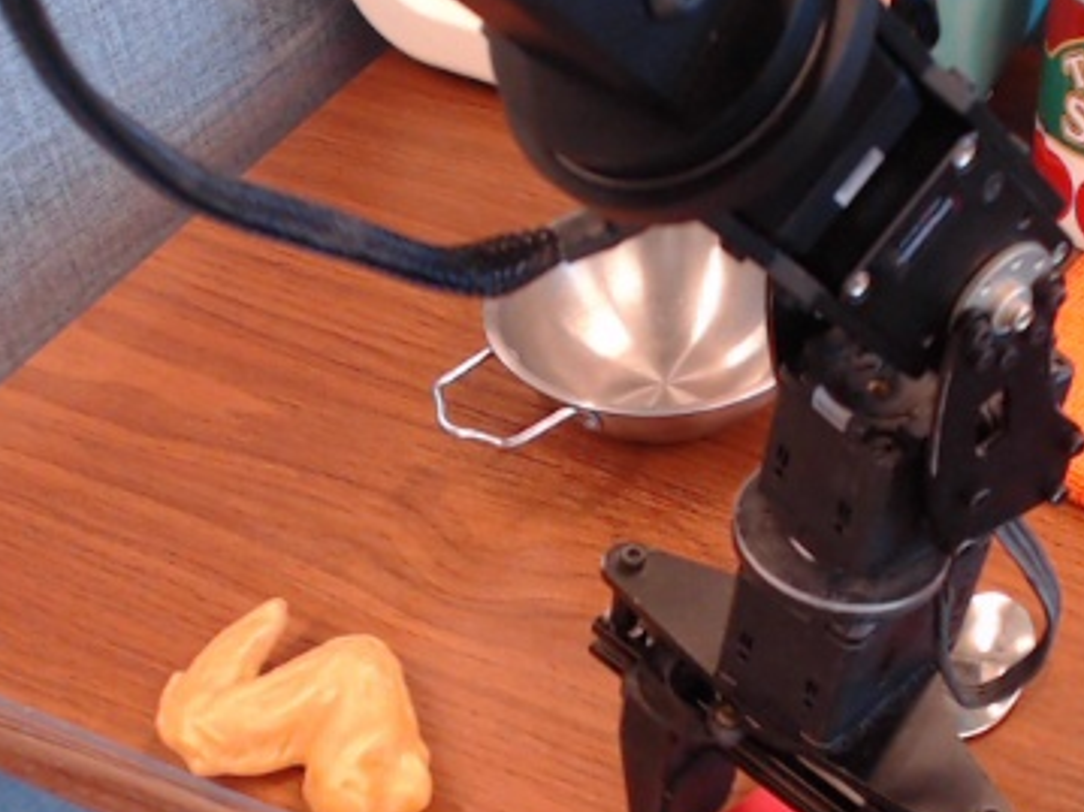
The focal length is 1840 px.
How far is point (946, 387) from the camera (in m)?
0.278
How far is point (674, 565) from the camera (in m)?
0.379
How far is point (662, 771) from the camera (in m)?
0.382
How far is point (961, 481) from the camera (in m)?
0.297
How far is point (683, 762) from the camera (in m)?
0.386
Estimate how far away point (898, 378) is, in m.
0.306
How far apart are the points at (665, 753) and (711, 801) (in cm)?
4.0
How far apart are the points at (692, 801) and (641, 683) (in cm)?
4.2
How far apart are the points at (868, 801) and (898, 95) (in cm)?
16.1
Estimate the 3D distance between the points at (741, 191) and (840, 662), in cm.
13.7
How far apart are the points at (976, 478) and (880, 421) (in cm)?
1.9
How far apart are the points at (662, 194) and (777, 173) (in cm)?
1.3
